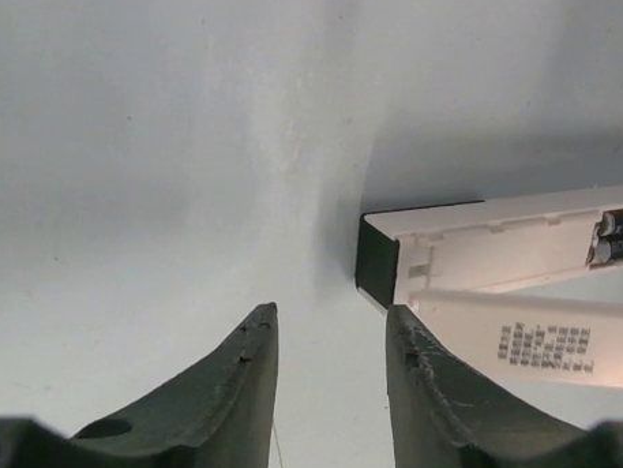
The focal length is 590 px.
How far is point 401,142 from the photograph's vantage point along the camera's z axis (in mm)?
196

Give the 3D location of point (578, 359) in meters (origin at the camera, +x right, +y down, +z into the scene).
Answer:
(0.077, 0.036, 0.164)

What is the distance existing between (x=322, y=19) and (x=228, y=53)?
0.030m

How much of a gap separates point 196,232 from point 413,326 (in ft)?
0.262

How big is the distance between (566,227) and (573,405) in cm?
13.3

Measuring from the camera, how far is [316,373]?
0.217m

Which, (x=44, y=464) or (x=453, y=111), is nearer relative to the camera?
(x=44, y=464)

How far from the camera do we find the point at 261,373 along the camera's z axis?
0.114 m

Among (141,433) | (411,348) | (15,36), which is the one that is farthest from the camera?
(15,36)

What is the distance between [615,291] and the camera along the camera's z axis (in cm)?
27.7

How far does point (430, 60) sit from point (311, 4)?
4.5 centimetres

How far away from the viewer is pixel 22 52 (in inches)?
5.63

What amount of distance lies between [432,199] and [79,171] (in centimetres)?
11.7

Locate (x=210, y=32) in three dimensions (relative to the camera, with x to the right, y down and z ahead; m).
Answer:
(-0.027, -0.054, 0.159)

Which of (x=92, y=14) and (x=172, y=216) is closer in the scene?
(x=92, y=14)

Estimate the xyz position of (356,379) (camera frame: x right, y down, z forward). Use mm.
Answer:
(18, 57, 226)

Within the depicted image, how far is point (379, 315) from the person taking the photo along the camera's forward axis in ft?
0.722

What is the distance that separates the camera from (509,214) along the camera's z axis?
0.205 m

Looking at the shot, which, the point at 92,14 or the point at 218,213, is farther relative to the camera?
the point at 218,213

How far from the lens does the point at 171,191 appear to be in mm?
170

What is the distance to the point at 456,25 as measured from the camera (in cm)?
18.9

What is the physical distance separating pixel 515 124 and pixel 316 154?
81 mm

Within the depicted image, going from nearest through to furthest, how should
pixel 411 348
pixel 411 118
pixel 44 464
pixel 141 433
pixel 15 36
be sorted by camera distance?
pixel 44 464 < pixel 141 433 < pixel 411 348 < pixel 15 36 < pixel 411 118
